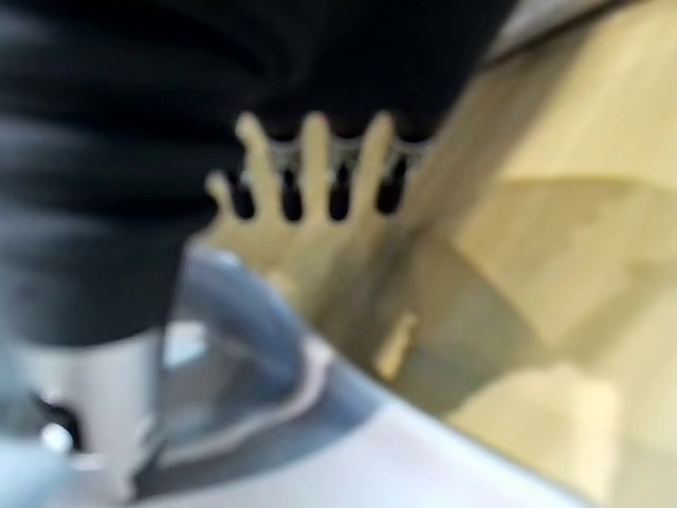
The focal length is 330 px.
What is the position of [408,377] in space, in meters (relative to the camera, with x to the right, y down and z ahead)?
(0.043, 0.053, 0.165)

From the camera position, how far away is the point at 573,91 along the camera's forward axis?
0.173 metres

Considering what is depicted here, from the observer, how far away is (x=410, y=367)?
16.7 centimetres

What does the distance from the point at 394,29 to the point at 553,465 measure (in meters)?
0.144

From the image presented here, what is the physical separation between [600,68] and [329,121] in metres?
0.169

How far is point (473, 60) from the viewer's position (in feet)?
0.259

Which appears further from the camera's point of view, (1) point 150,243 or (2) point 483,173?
(2) point 483,173

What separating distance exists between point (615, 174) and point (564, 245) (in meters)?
0.039

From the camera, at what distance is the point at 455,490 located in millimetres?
112

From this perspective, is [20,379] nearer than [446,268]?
Yes

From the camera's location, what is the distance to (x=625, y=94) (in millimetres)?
157

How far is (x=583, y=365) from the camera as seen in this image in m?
0.129

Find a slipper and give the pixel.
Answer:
(317,445)

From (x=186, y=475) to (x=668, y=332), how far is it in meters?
0.183

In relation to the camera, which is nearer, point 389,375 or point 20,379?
point 20,379

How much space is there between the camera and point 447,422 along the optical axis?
0.467 ft

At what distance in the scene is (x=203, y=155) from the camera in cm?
6.1

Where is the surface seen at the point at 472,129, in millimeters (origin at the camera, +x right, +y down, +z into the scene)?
(90, -85, 202)
